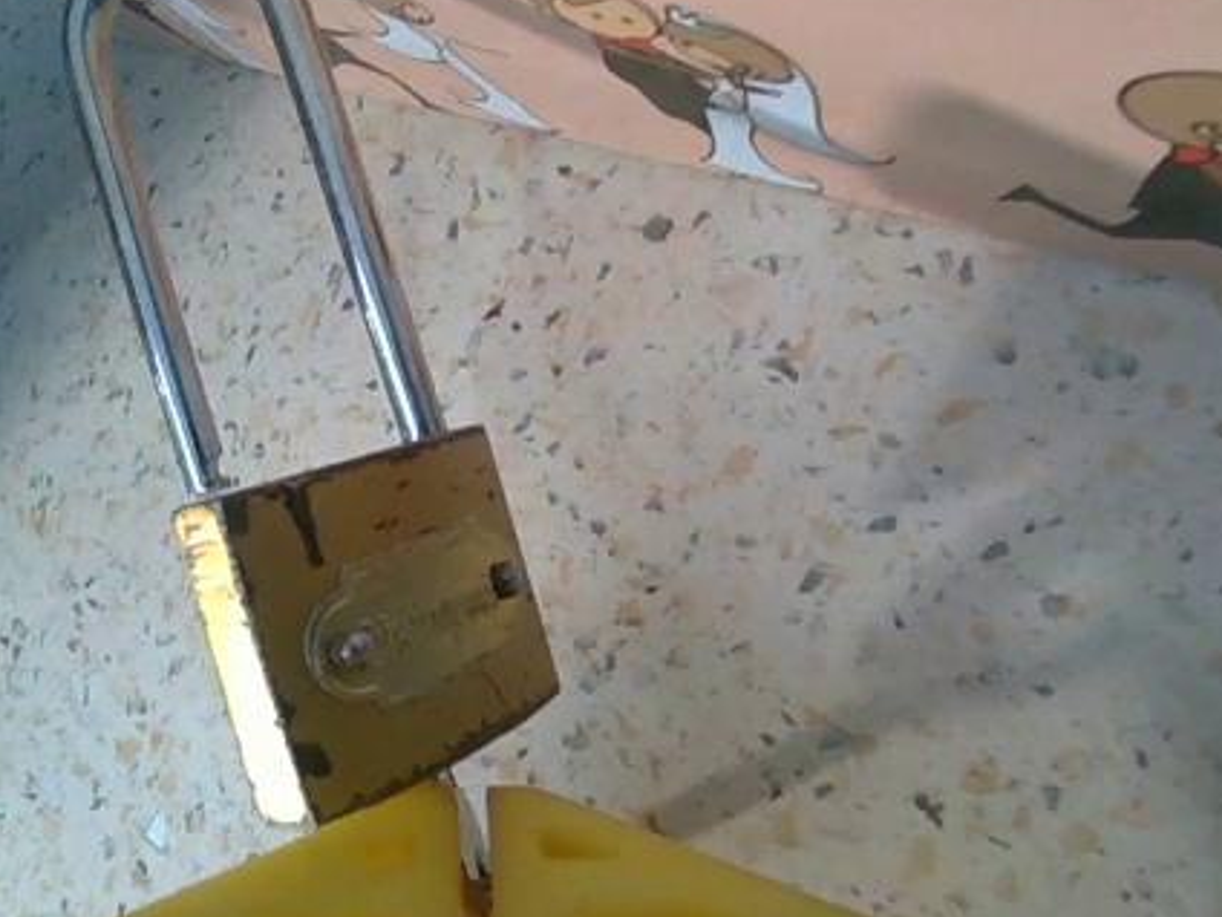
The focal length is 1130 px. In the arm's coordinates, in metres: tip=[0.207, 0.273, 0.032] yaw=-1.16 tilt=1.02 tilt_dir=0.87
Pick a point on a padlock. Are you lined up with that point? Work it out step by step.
Padlock: at (373, 621)
Going straight down, the gripper lands at: (479, 849)
Gap right in the picture ≈ 0.000 m
Gap up in the picture ≈ 0.016 m
Picture right, in the arm's axes = (cos(yaw), sin(yaw)) = (cos(-1.16), sin(-1.16)) = (0.399, -0.917)
Picture up, in the arm's axes = (-sin(yaw), cos(yaw)) = (0.917, 0.399)
Move = gap right × picture right + gap up × picture up = 0.000 × (0.399, -0.917) + 0.016 × (0.917, 0.399) = (0.015, 0.006) m
Target = tip + move = (0.207, 0.273) + (0.015, 0.006) = (0.222, 0.279) m
Distance to move = √(0.015² + 0.006²) = 0.016 m
Lined up (within 0.02 m)? 0.016 < 0.02, so yes
